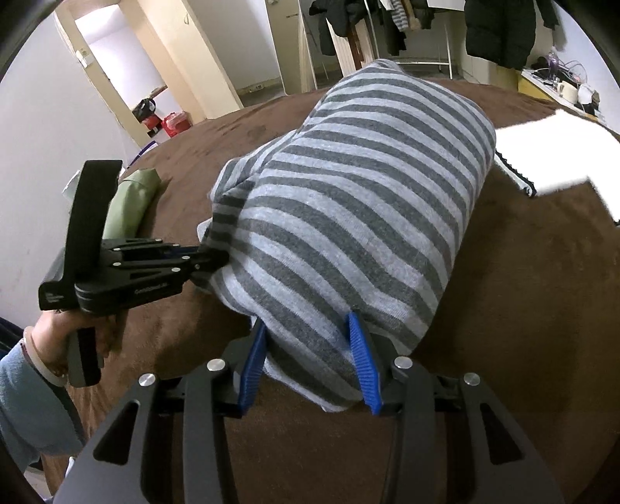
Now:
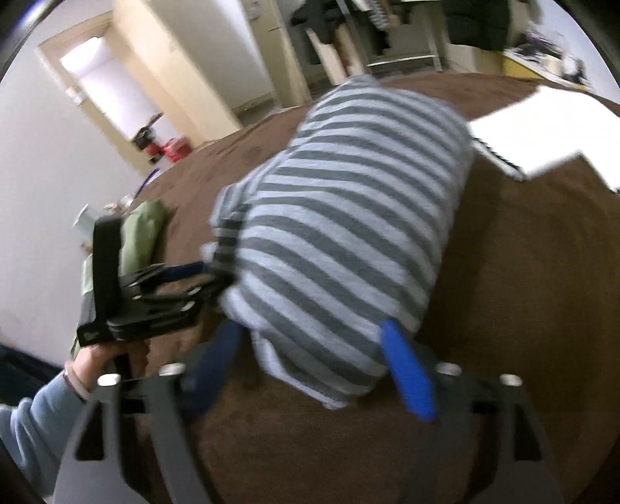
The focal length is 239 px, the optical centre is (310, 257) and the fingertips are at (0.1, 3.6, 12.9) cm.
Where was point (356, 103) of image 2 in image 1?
[381, 87]
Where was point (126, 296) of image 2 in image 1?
[104, 263]
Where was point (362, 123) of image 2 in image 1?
[387, 109]
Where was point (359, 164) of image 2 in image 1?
[382, 152]
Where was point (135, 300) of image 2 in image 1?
[113, 267]
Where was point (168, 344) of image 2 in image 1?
[148, 323]
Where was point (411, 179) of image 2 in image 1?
[437, 176]
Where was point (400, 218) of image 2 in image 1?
[423, 219]
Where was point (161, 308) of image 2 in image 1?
[142, 272]
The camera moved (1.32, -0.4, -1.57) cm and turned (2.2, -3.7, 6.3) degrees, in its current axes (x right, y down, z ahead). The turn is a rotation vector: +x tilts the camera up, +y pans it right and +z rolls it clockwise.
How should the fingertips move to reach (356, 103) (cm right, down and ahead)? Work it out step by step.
Same point in image 1: (381, 87)
Lens distortion: too large to triangulate
Estimated depth ≈ 16.8 cm
Right of the camera ≈ 3.8 cm
Down from the camera ≈ -13.0 cm
From the fingertips = (right, down, depth) - fingertips = (3.8, -13.0, 16.8) - (0.1, 3.6, 12.9) = (3.7, -16.6, 3.9) cm
Between the fingers? no
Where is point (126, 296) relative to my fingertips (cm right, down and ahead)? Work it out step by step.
Same point in image 1: (104, 263)
Lens distortion: too large to triangulate
Estimated depth ≈ 17.2 cm
Right of the camera ≈ -17.3 cm
Down from the camera ≈ 3.6 cm
From the fingertips = (right, down, depth) - fingertips = (-17.3, 3.6, 17.2) - (0.1, 3.6, 12.9) = (-17.4, 0.0, 4.3) cm
Between the fingers? no
